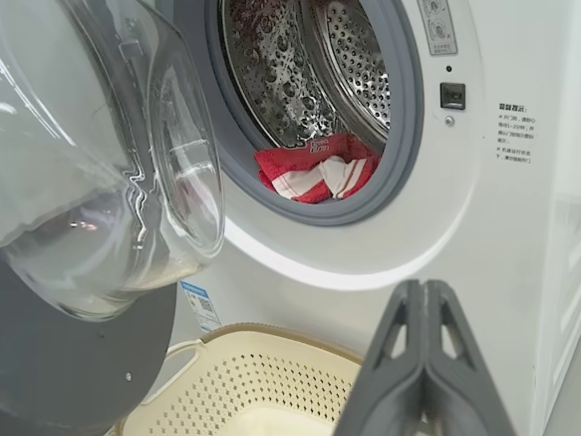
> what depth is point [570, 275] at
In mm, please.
About 470 millimeters
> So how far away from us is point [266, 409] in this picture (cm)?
About 73.6 centimeters
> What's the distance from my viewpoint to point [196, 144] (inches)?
About 18.6 inches
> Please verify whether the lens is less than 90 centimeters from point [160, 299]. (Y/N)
Y
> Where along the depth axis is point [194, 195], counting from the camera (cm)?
About 45.4 centimeters
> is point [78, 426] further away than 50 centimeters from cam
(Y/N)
N
